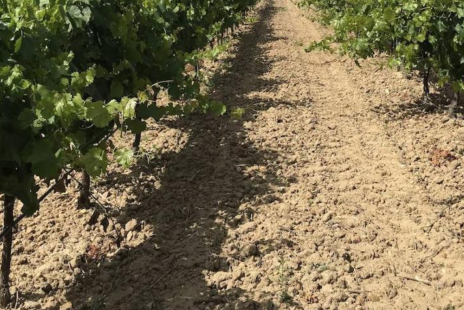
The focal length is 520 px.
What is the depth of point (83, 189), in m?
4.840
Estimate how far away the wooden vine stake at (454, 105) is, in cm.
743.0
